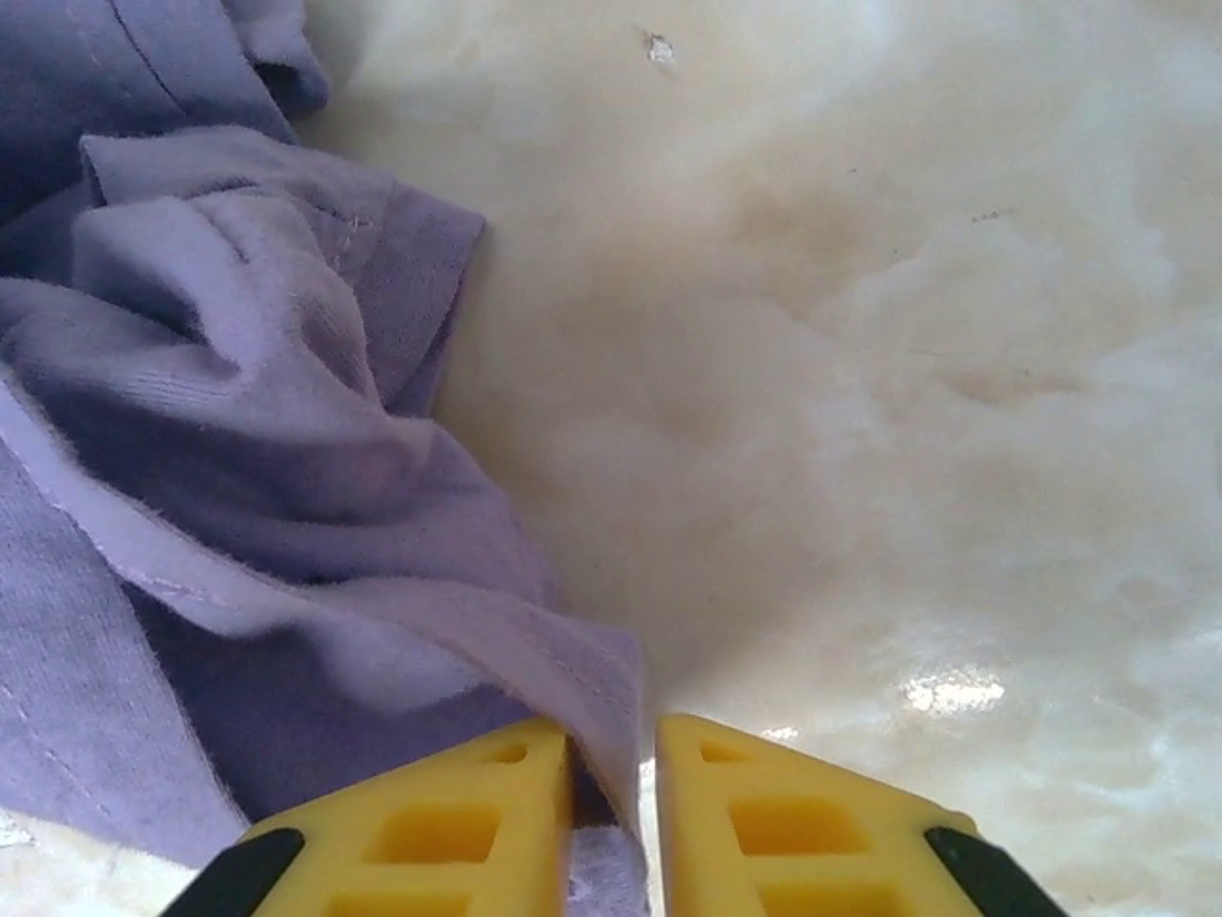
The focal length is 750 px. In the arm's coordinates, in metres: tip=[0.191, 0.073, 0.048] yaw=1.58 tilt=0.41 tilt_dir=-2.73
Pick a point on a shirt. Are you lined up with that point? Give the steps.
Shirt: pixel (247, 421)
Spot straight below the gripper: (616, 750)
Error right in the picture ≈ -0.043 m
Error up in the picture ≈ 0.041 m
Picture right, in the arm's axes = (cos(yaw), sin(yaw)) = (cos(1.58), sin(1.58)) = (-0.009, 1.000)
Picture up, in the arm's axes = (-sin(yaw), cos(yaw)) = (-1.000, -0.009)
Move = error right × picture right + error up × picture up = -0.043 × (-0.009, 1.000) + 0.041 × (-1.000, -0.009) = (-0.041, -0.043) m
Target = tip + move = (0.191, 0.073) + (-0.041, -0.043) = (0.150, 0.030) m
Length of the move = √((-0.041)² + (-0.043)²) = 0.059 m
Lined up (within 0.02 m)? 0.059 ≥ 0.02, so no
